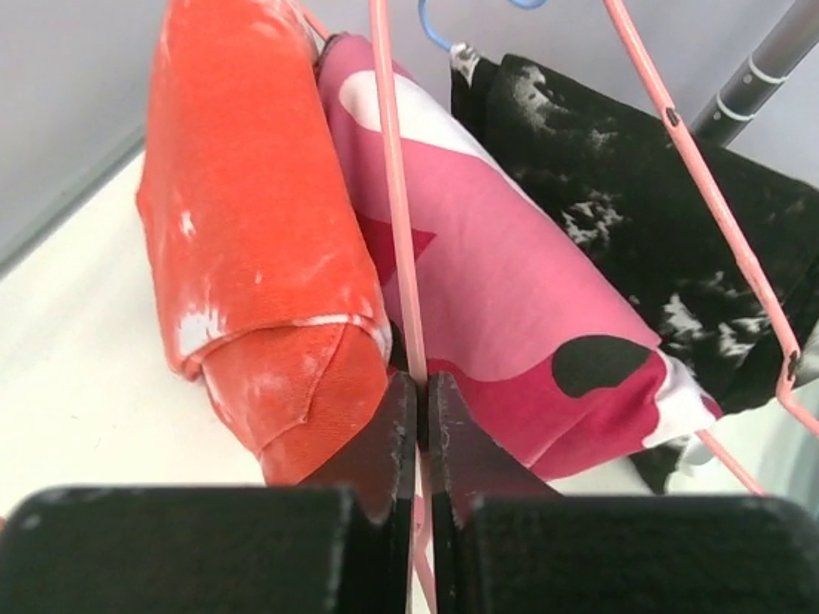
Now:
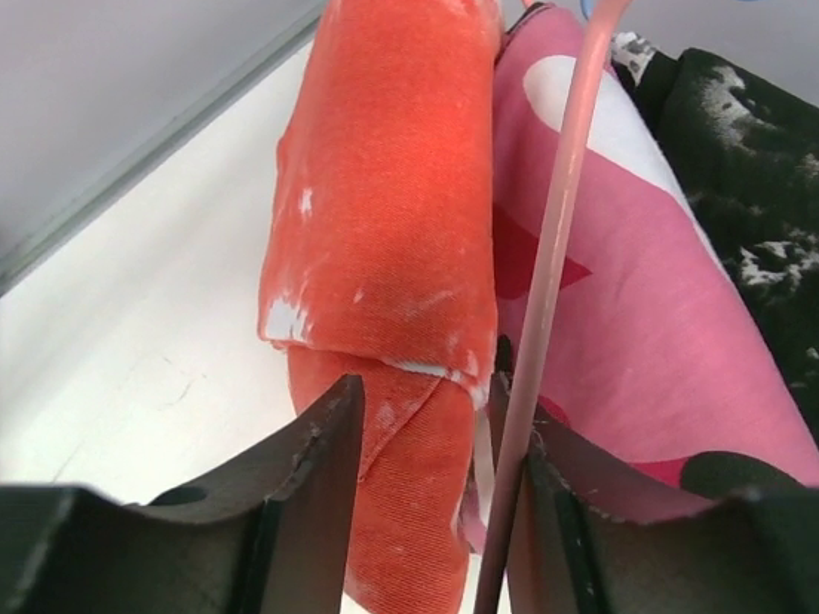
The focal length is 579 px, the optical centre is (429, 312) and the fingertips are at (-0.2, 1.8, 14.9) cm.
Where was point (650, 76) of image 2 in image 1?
[477, 77]
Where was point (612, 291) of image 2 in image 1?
[456, 243]
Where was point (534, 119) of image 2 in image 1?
[359, 127]
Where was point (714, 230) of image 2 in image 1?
[537, 201]
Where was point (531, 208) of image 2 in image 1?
[378, 201]
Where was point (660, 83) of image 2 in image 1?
[484, 82]
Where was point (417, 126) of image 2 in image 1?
[267, 132]
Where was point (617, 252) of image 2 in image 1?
[451, 212]
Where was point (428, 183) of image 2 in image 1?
[288, 174]
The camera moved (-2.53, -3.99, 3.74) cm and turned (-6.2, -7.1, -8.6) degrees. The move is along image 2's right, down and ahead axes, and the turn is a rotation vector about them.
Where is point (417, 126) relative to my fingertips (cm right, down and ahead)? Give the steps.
Same point in image 1: (267, 132)
Lens distortion: small
With the camera's turn undone = (267, 132) rotated by (6.2, 7.1, 8.6) degrees = (370, 48)
Shift in y = 48 - 126 = -78 px
Pixels from centre = 48 - 312 = -264 px
Depth = (focal length · move down - pixels from centre · move ahead) / shift = (579 · (-3.99) - (-264) · 3.74) / (-78) = (-2310.21 - (-987.36)) / (-78) = -1322.85 / (-78) = 17.0 cm
Right of the camera = (x - centre x) · depth / focal length = (417 - 429) · 17.0 / 579 = -0.4 cm
Down from the camera = (y - centre y) · depth / focal length = (126 - 312) · 17.0 / 579 = -5.5 cm
Offset = (right, down, depth) - fingertips = (-0.4, -5.5, 17.0) - (-0.2, 1.8, 14.9) = (-0.2, -7.3, 2.1) cm
Between the fingers? no
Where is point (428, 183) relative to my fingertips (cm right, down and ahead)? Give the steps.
Same point in image 1: (288, 174)
Lens distortion: small
With the camera's turn undone = (288, 174) rotated by (6.2, 7.1, 8.6) degrees = (386, 95)
Shift in y = 95 - 183 = -88 px
Pixels from centre = 95 - 312 = -217 px
Depth = (focal length · move down - pixels from centre · move ahead) / shift = (579 · (-3.99) - (-217) · 3.74) / (-88) = (-2310.21 - (-811.58)) / (-88) = -1498.63 / (-88) = 17.0 cm
Right of the camera = (x - centre x) · depth / focal length = (428 - 429) · 17.0 / 579 = 0.0 cm
Down from the camera = (y - centre y) · depth / focal length = (183 - 312) · 17.0 / 579 = -3.8 cm
Offset = (right, down, depth) - fingertips = (0.0, -3.8, 17.0) - (-0.2, 1.8, 14.9) = (0.2, -5.6, 2.1) cm
Between the fingers? no
